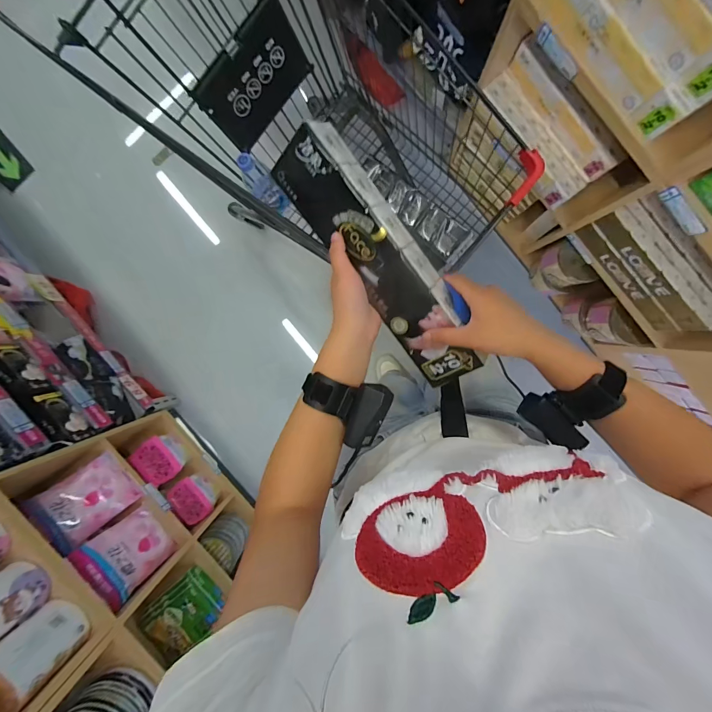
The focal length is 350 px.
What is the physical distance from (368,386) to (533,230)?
3.304 feet

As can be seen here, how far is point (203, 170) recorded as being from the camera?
2.520 ft

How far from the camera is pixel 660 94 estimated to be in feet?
1.714

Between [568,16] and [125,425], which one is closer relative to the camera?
[568,16]

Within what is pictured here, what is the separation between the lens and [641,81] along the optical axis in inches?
21.04

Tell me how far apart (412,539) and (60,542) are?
109.6cm

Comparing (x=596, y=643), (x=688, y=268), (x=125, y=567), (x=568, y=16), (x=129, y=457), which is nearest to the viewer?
(x=596, y=643)

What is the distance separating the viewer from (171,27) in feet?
1.933

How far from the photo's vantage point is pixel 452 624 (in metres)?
0.171

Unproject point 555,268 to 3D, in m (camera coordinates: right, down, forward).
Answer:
(0.583, -0.257, 1.021)

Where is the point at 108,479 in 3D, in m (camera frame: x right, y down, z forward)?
(-0.697, 0.348, 1.007)

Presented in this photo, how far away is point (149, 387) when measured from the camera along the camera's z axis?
4.723 feet

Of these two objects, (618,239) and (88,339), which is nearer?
(618,239)

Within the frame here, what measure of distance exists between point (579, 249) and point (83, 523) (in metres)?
1.490

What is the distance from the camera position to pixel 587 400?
0.343 m

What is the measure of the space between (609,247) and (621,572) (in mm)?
902

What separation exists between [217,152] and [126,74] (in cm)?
19.1

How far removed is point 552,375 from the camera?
359 millimetres

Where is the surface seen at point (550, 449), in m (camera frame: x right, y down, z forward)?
(0.140, 0.067, 0.250)

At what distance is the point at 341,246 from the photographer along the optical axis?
385mm

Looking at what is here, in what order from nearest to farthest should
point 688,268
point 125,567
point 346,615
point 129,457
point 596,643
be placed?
point 596,643 → point 346,615 → point 688,268 → point 125,567 → point 129,457

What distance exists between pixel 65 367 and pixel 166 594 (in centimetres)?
77.6

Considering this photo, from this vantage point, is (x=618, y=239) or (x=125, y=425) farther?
(x=125, y=425)
